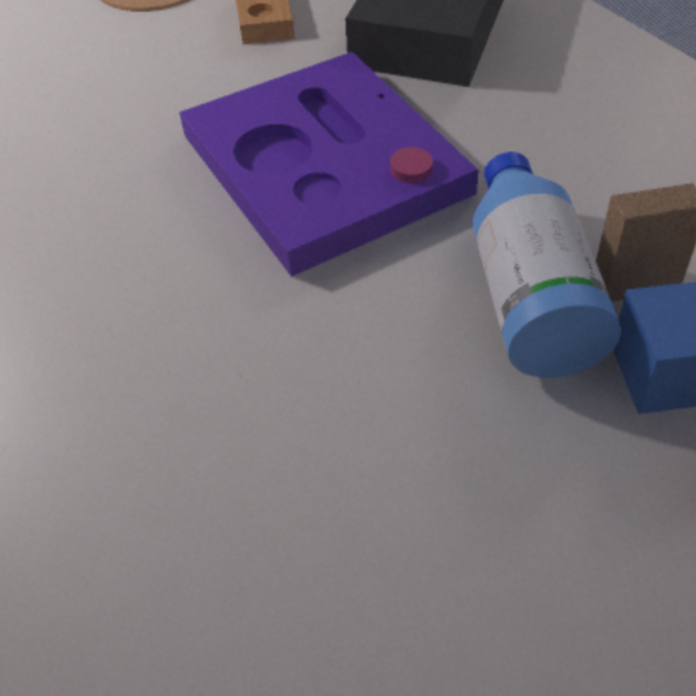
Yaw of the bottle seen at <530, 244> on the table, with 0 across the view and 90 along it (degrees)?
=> 85
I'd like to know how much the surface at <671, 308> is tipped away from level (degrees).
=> 0
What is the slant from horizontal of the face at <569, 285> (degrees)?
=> 4
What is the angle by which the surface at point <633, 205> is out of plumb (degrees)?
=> 90
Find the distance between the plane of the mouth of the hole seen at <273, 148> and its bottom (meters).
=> 0.01
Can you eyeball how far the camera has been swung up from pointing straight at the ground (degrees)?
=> 38
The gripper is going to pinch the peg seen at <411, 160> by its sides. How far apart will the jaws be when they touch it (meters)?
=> 0.03
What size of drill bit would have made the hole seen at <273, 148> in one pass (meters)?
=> 0.05
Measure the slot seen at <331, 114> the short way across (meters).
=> 0.02
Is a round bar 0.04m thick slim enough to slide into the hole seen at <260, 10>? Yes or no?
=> No.
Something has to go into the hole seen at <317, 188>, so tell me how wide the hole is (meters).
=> 0.03
